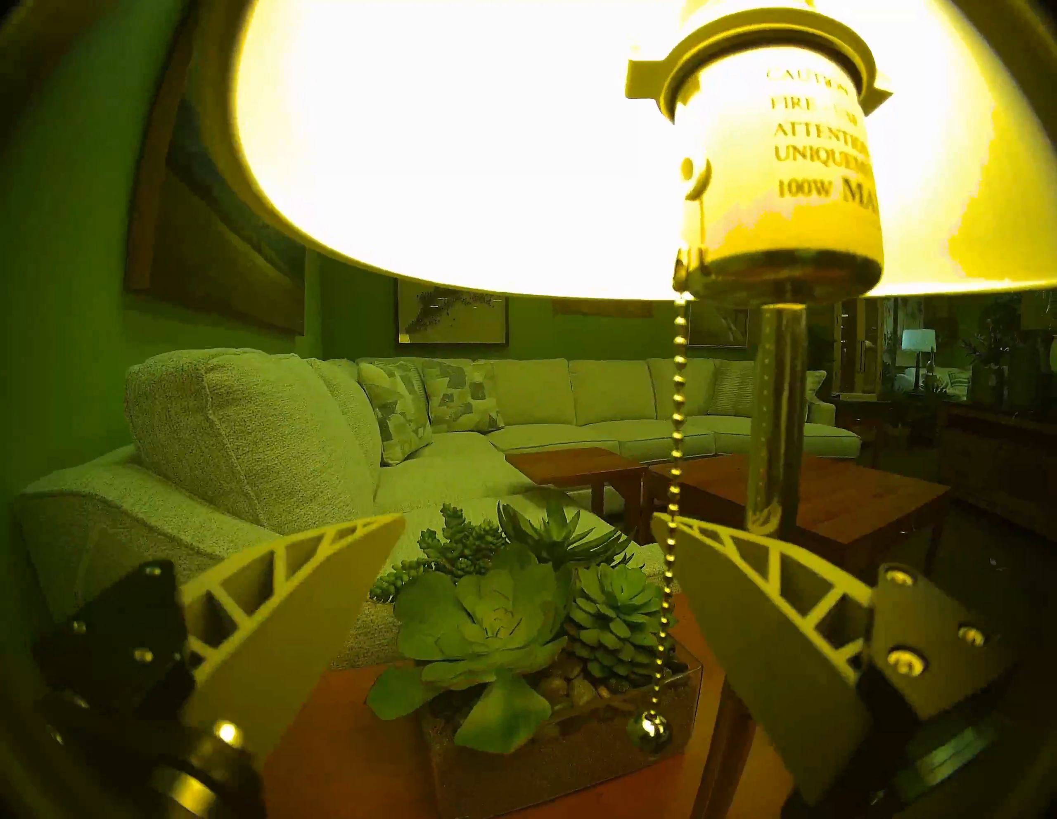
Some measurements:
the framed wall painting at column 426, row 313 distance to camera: 2655 mm.
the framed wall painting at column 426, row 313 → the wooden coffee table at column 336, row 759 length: 2607 mm.
